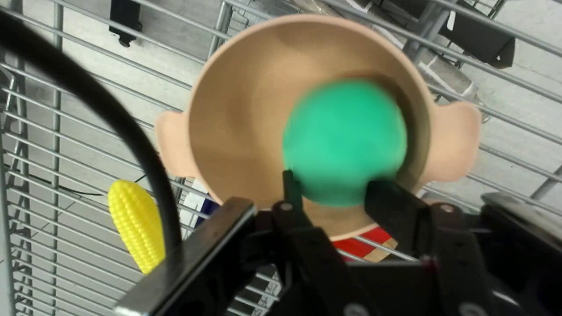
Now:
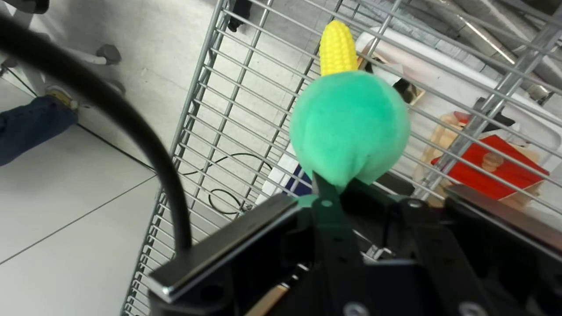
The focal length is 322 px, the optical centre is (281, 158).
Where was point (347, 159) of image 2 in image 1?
moved
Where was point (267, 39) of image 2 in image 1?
[165, 52]
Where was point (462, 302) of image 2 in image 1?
on the gripper
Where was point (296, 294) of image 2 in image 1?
on the gripper
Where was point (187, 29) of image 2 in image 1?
[76, 43]
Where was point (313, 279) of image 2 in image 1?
on the gripper
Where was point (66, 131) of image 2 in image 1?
out of view
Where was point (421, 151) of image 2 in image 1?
hidden
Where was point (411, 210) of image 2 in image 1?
on the gripper
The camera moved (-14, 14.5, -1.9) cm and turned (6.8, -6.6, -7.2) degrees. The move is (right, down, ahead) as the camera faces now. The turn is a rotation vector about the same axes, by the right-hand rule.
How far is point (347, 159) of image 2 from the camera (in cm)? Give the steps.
Same point in image 1: it moved, so can't triangulate
Depth by eye ≈ 16.2 cm
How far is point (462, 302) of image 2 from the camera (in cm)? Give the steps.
Same point in image 1: it moves with the camera, so can't triangulate
Depth by eye ≈ 7.0 cm
